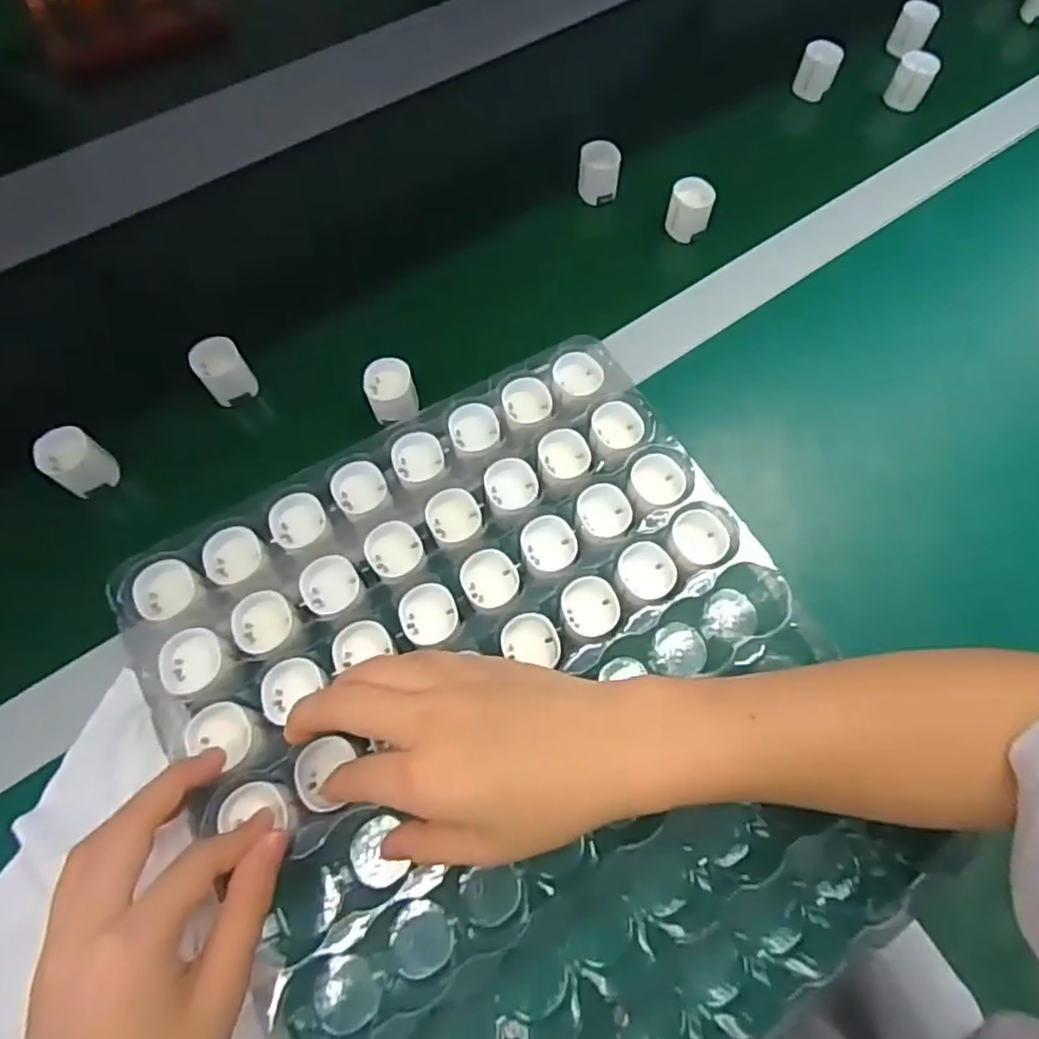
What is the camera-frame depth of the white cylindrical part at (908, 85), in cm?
58.4
